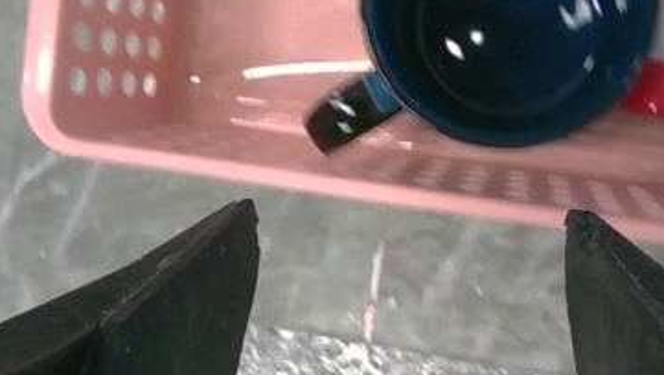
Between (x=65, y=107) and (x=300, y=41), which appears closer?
(x=65, y=107)

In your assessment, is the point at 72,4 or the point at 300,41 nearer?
the point at 72,4

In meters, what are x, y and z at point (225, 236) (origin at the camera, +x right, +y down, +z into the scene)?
(-0.016, 0.007, 0.131)

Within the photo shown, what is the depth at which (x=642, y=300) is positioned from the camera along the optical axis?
0.304ft

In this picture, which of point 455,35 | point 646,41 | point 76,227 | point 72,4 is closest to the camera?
point 646,41

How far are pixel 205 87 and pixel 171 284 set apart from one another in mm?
244

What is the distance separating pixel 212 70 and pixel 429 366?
153mm

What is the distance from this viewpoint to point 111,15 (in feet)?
0.96

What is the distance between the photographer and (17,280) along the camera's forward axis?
0.38 m

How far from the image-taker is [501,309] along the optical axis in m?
0.33

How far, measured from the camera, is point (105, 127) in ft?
0.96

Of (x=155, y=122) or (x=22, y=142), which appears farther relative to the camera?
(x=22, y=142)

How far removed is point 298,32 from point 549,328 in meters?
0.16

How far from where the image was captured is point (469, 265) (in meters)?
0.33

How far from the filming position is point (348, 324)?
0.34m

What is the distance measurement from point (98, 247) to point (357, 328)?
0.12 m

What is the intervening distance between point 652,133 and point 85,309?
0.26 m

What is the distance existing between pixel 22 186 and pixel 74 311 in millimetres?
292

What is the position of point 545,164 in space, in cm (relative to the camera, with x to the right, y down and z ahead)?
(8.6, -0.9, 31.5)

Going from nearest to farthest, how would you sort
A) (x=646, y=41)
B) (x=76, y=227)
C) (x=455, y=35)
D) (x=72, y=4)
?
(x=646, y=41) → (x=72, y=4) → (x=455, y=35) → (x=76, y=227)

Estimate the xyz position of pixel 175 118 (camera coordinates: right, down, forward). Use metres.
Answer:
(-0.063, -0.029, 0.339)

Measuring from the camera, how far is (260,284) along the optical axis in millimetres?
350

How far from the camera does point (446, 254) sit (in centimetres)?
32.9
